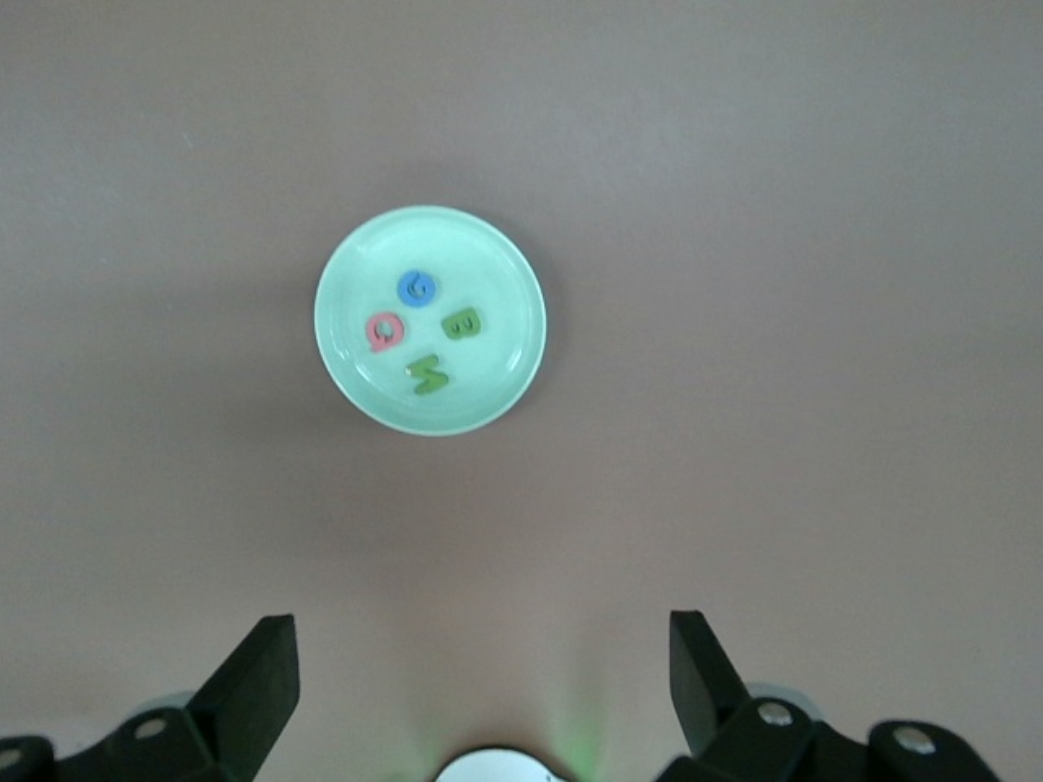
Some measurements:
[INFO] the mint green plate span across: 19.9 centimeters
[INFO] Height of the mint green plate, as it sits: 1.9 centimeters
